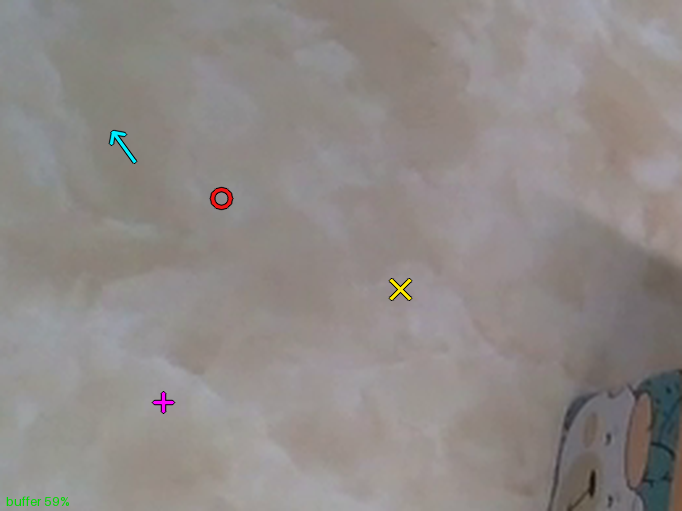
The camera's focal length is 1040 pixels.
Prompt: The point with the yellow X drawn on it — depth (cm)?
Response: 31.3 centimetres

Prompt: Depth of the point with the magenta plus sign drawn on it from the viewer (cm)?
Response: 27.4 centimetres

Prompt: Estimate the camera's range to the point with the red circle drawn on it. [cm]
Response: 29.8 centimetres

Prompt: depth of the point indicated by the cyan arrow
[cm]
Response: 29.0 centimetres

